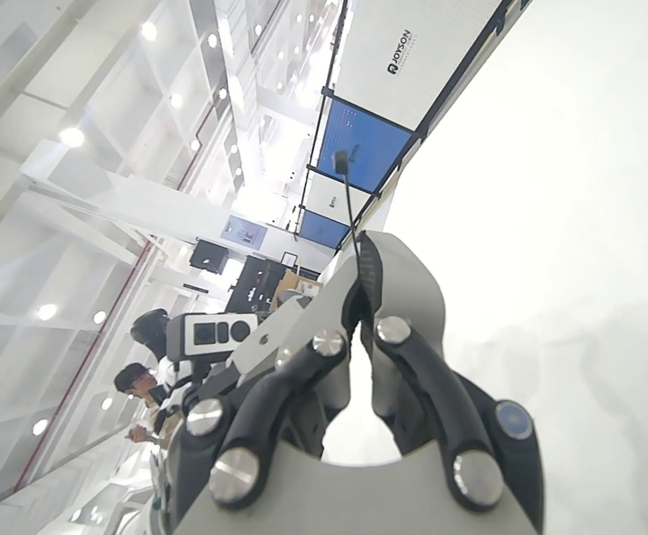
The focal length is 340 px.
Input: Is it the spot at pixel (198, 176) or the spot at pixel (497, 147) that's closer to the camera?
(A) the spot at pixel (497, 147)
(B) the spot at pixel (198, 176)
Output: A
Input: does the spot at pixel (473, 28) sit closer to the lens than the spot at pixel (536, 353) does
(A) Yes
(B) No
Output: B
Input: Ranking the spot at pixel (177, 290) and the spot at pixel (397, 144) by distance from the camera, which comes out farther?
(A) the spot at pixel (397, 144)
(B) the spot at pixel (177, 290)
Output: B
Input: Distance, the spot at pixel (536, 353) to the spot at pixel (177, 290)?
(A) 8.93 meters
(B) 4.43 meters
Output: A
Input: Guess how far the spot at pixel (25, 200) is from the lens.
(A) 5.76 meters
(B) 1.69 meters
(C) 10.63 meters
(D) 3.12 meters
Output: A
